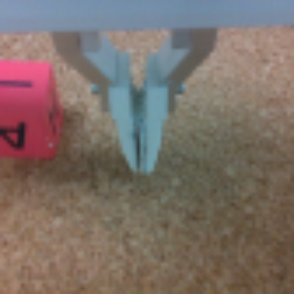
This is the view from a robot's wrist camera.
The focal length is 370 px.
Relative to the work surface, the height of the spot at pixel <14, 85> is 3.3 cm.
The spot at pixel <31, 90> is 3.6 cm above the work surface.
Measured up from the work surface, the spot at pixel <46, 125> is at 2.2 cm.
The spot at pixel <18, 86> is 3.4 cm above the work surface.
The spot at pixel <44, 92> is 3.5 cm above the work surface.
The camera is 15.9 cm above the work surface.
